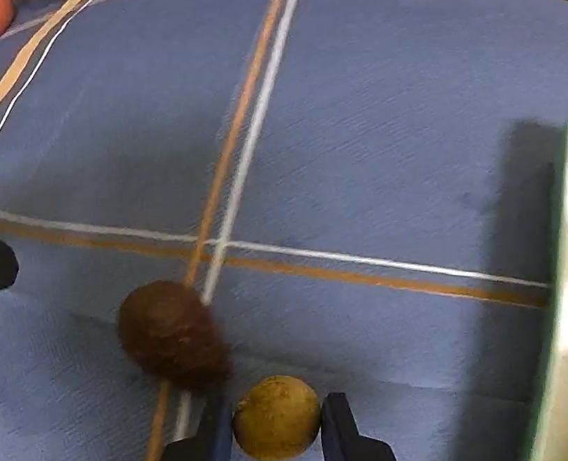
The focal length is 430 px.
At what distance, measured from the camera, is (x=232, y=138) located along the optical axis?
7.85 inches

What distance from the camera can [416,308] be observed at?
146 mm

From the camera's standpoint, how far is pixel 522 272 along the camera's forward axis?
5.71 inches

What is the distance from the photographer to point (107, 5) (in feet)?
1.012

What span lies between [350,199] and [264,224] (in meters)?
0.036

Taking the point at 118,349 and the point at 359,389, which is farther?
the point at 118,349

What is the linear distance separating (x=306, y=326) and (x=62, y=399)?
10.7cm

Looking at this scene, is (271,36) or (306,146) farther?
(271,36)

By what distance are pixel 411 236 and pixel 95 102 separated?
0.199 m

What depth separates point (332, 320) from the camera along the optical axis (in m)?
0.150

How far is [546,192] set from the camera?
0.158m

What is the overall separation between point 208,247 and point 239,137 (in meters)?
0.058

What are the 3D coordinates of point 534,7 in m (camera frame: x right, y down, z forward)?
(0.159, -0.151, 0.216)

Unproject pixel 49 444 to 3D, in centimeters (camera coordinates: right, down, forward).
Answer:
(-9.9, 8.6, 14.3)

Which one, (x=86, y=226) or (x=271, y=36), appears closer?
(x=86, y=226)

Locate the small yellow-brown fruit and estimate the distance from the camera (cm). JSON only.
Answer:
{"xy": [275, 418], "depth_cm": 11.0}

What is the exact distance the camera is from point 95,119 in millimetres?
230

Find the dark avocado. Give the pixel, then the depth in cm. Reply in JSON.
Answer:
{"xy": [173, 338], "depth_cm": 13.1}

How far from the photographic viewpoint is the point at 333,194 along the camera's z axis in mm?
175
